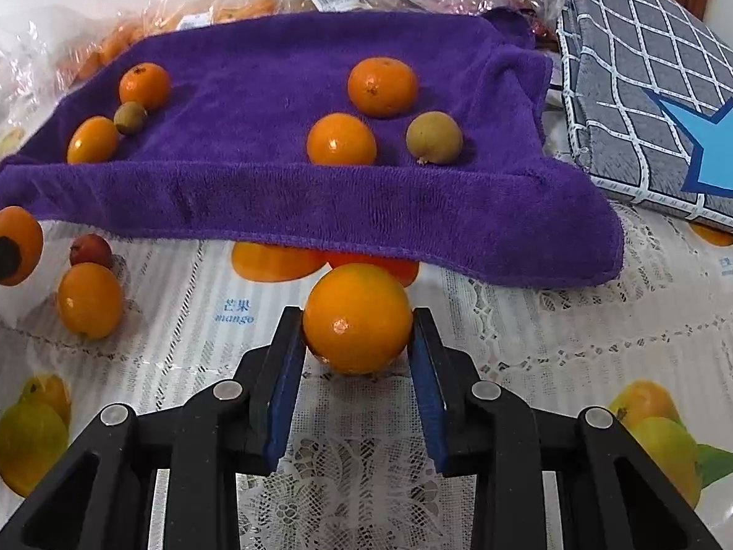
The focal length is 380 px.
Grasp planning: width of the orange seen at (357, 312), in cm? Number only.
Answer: 3.2
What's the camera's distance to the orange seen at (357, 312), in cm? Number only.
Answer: 10.3
